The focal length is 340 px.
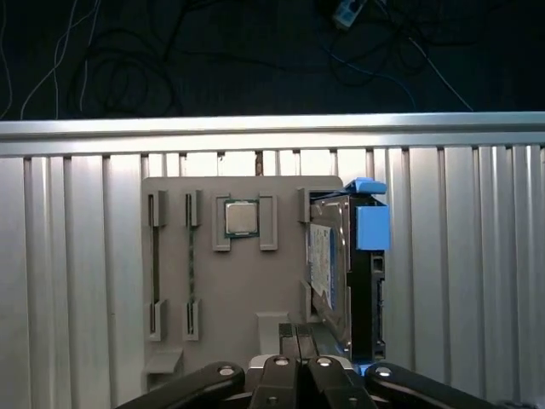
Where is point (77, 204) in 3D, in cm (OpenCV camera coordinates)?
(-20.3, -0.4, 34.8)

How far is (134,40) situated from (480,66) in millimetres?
1247

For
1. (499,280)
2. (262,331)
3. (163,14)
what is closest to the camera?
(262,331)

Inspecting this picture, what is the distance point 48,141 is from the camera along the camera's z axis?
0.348 meters

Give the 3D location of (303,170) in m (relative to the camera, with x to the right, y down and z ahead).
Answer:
(0.033, -0.041, 0.361)

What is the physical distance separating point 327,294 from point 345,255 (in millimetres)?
60

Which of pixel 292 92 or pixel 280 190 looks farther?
pixel 292 92

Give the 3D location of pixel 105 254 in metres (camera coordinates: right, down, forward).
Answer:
(-0.175, 0.047, 0.349)

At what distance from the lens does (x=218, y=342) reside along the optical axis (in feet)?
1.141

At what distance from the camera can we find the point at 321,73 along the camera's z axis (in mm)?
1191

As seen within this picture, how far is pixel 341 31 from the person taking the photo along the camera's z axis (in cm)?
119.7

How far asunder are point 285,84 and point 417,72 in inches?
19.03

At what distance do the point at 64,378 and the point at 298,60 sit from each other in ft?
3.732

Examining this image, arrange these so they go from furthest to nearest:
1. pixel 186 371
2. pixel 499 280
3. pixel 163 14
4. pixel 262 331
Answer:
pixel 163 14, pixel 499 280, pixel 186 371, pixel 262 331

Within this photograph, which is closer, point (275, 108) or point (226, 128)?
point (226, 128)

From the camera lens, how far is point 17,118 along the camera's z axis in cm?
115.8

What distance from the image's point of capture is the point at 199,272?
34.7cm

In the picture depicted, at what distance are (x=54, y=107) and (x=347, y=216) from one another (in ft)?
4.263

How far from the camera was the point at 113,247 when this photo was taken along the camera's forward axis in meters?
0.350

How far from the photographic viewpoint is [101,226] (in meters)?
0.349

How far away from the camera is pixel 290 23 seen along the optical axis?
1186mm

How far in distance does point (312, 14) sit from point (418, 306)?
1.149m

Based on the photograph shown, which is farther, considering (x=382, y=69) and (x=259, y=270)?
(x=382, y=69)
